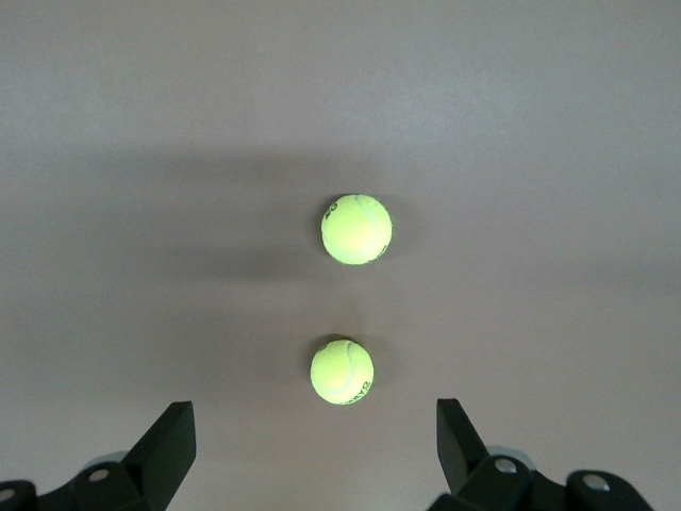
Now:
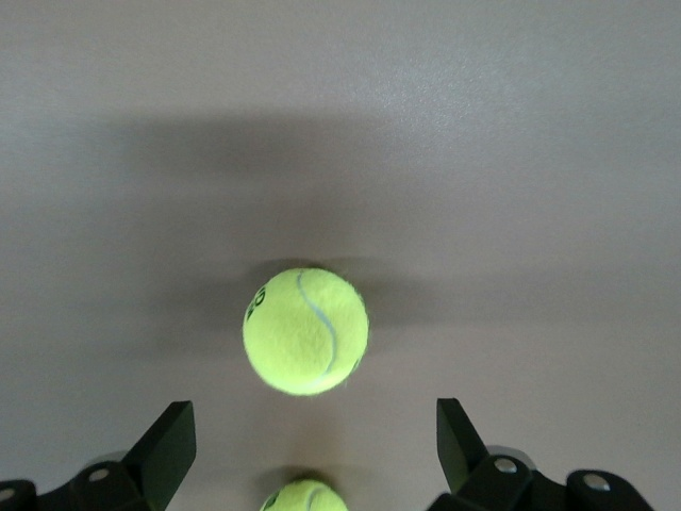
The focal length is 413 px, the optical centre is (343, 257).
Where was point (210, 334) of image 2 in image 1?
[296, 240]
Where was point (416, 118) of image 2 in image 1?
[426, 115]
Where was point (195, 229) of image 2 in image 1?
[296, 173]
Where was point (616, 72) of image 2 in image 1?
[535, 96]
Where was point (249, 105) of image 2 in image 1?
[334, 104]
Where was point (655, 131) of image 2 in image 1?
[558, 129]
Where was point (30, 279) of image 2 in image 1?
[193, 200]
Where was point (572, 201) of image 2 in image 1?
[513, 167]
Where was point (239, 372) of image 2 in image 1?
[312, 265]
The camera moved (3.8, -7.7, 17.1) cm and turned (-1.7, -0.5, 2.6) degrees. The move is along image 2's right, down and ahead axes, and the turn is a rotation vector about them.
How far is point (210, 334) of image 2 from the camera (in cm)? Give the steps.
In image 1: (296, 240)
Lens distortion: small
With the camera's turn undone = (296, 240) rotated by (1.7, 0.5, -2.6) degrees = (299, 230)
Parallax in y = 230 − 334 = -104 px
Pixels from centre = 230 − 257 = -27 px
Depth = (focal length × move down − pixels from centre × move ahead) / parallax = (413 × (-7.7) − (-27) × 17.1) / (-104) = (-3180.1 − (-461.7)) / (-104) = -2718.4 / (-104) = 26.1 cm
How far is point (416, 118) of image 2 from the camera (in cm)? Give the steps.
In image 1: (426, 115)
Lens distortion: small
With the camera's turn undone = (426, 115) rotated by (1.7, 0.5, -2.6) degrees = (424, 97)
Parallax in y = 97 − 118 = -21 px
Pixels from centre = 97 − 257 = -160 px
Depth = (focal length × move down − pixels from centre × move ahead) / parallax = (413 × (-7.7) − (-160) × 17.1) / (-21) = (-3180.1 − (-2736)) / (-21) = -444.1 / (-21) = 21.1 cm
